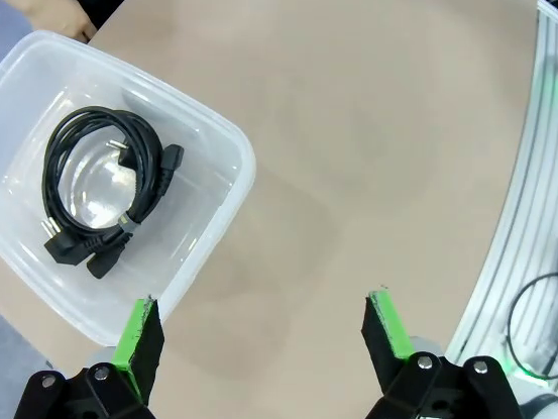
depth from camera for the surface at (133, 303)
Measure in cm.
36.5 centimetres
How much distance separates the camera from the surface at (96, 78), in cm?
34.7 centimetres
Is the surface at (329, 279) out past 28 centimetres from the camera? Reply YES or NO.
YES
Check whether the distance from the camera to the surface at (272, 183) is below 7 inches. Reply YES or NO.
NO
